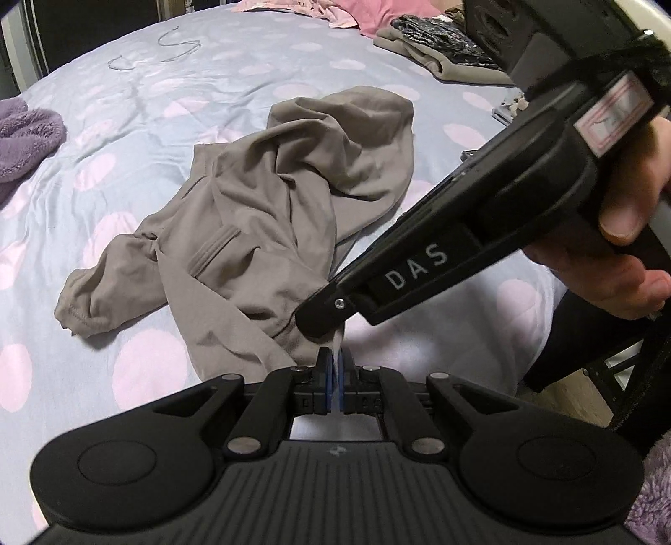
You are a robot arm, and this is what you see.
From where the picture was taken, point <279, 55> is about 54.9 centimetres away.
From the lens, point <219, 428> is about 6.8 centimetres away.
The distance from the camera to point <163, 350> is 21.1 centimetres.
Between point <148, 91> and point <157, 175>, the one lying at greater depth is point <148, 91>.
